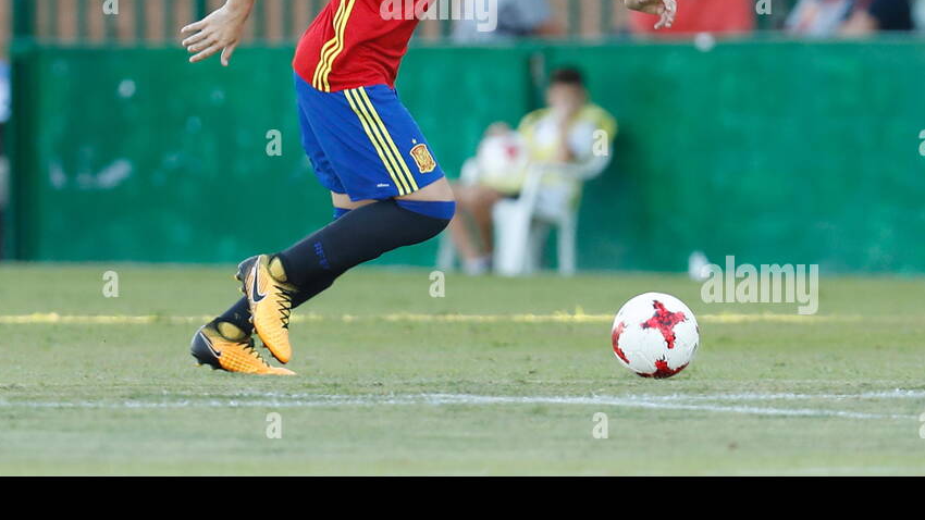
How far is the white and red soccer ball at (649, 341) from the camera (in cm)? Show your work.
Edges: (610, 335), (699, 335)
Physical size ~ 29.1 cm
Apparent size = 699 - 610 = 89 px
Focal length ~ 2560 px
Depth = focal length * physical size / apparent size = 2560 * 29.1 / 89 = 837.0 cm
